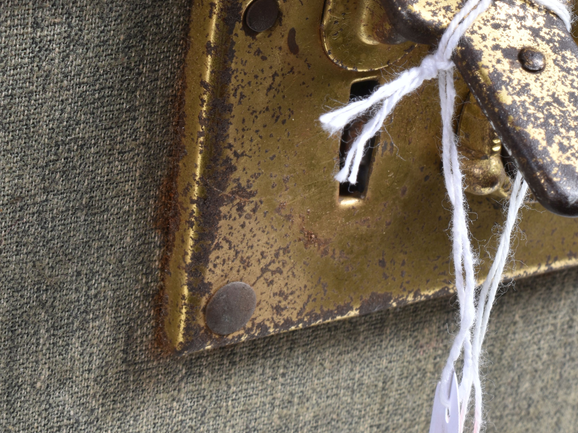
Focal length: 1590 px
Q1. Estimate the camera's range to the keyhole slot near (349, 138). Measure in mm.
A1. The depth is 176 mm.

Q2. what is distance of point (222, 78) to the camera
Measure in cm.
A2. About 16.6 cm from the camera.

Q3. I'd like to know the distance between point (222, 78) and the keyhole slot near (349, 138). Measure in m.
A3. About 0.018 m, straight-line.

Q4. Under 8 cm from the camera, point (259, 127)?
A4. No

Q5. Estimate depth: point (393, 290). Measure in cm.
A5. Estimated at 18.7 cm.

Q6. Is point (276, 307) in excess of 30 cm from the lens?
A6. No

